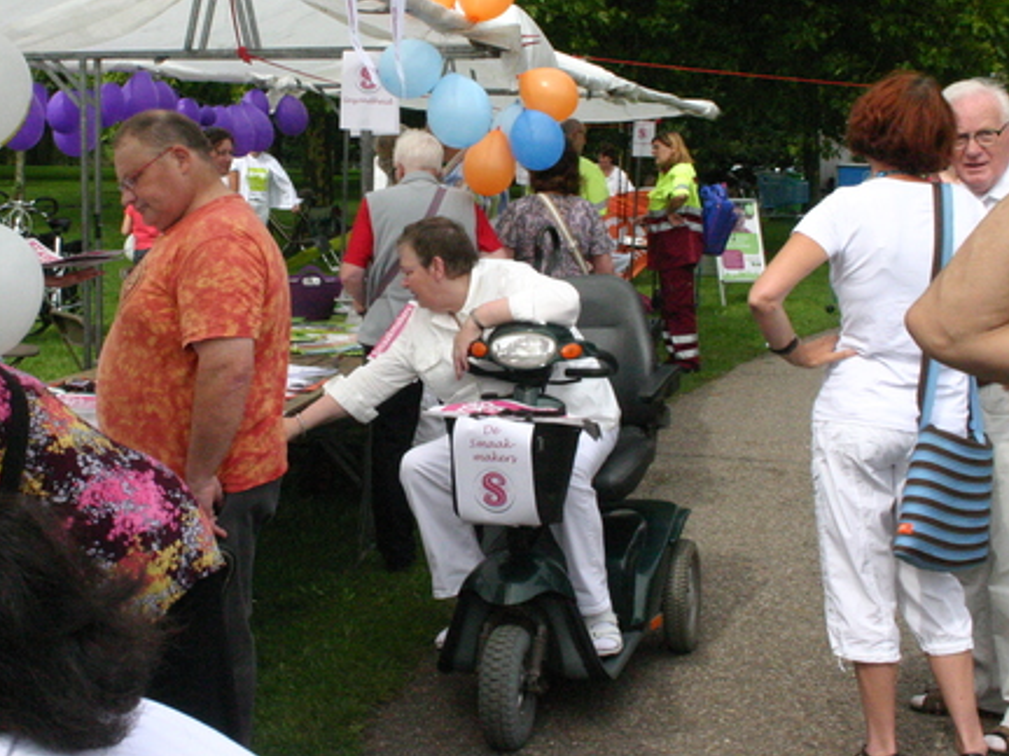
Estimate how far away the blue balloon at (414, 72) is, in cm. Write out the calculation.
Endpoints: (376, 67), (444, 67)
Physical size ≈ 30.2 cm
Apparent size = 444 - 376 = 68 px
Focal length ≈ 1320 px
Depth = focal length * physical size / apparent size = 1320 * 30.2 / 68 = 586.2 cm
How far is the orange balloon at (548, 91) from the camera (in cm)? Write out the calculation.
Endpoints: (519, 94), (579, 94)
Physical size ≈ 31.4 cm
Apparent size = 579 - 519 = 60 px
Depth = focal length * physical size / apparent size = 1320 * 31.4 / 60 = 690.8 cm
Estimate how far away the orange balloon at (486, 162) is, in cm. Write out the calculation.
Endpoints: (492, 129), (491, 196)
Physical size ≈ 34.6 cm
Apparent size = sqrt((492 - 491)^2 + (196 - 129)^2) = 67 px
Depth = focal length * physical size / apparent size = 1320 * 34.6 / 67 = 681.7 cm
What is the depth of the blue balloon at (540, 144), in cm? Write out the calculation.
Endpoints: (536, 110), (536, 171)
Physical size ≈ 31.3 cm
Apparent size = 171 - 110 = 61 px
Depth = focal length * physical size / apparent size = 1320 * 31.3 / 61 = 677.3 cm
